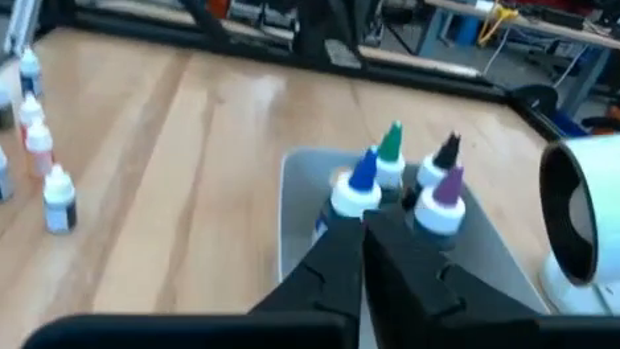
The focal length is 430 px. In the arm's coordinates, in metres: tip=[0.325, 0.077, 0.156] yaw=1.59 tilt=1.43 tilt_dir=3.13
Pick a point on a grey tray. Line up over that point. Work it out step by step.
Grey tray: at (480, 254)
Where the gripper would land: below the image
Error right in the image ≈ 0.110 m
Error up in the image ≈ 0.116 m
Image right, in the arm's axes = (cos(yaw), sin(yaw)) = (cos(1.59), sin(1.59)) = (-0.019, 1.000)
Image up, in the arm's axes = (-sin(yaw), cos(yaw)) = (-1.000, -0.019)
Move = error right · image right + error up · image up = 0.110 · (-0.019, 1.000) + 0.116 · (-1.000, -0.019) = (-0.118, 0.108) m
New position = tip + move = (0.325, 0.077) + (-0.118, 0.108) = (0.207, 0.185) m
Distance to move = √((-0.118)² + 0.108²) = 0.160 m
Lined up to begin with (within 0.02 m)? 0.160 ≥ 0.02, so no
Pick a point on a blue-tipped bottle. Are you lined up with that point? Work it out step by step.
Blue-tipped bottle: at (357, 192)
Where the gripper would land: below the image
Error right in the image ≈ 0.024 m
Error up in the image ≈ 0.117 m
Image right, in the arm's axes = (cos(yaw), sin(yaw)) = (cos(1.59), sin(1.59)) = (-0.019, 1.000)
Image up, in the arm's axes = (-sin(yaw), cos(yaw)) = (-1.000, -0.019)
Move = error right · image right + error up · image up = 0.024 · (-0.019, 1.000) + 0.117 · (-1.000, -0.019) = (-0.117, 0.022) m
New position = tip + move = (0.325, 0.077) + (-0.117, 0.022) = (0.208, 0.099) m
Distance to move = √((-0.117)² + 0.022²) = 0.119 m
Lined up (within 0.02 m)? 0.119 ≥ 0.02, so no
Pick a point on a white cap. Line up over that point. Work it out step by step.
White cap: at (40, 139)
Where the gripper would land: below the image
Error right in the image ≈ -0.201 m
Error up in the image ≈ 0.197 m
Image right, in the arm's axes = (cos(yaw), sin(yaw)) = (cos(1.59), sin(1.59)) = (-0.019, 1.000)
Image up, in the arm's axes = (-sin(yaw), cos(yaw)) = (-1.000, -0.019)
Move = error right · image right + error up · image up = -0.201 · (-0.019, 1.000) + 0.197 · (-1.000, -0.019) = (-0.193, -0.205) m
New position = tip + move = (0.325, 0.077) + (-0.193, -0.205) = (0.132, -0.128) m
Distance to move = √((-0.193)² + (-0.205)²) = 0.282 m
Lined up to begin with (within 0.02 m)? 0.282 ≥ 0.02, so no
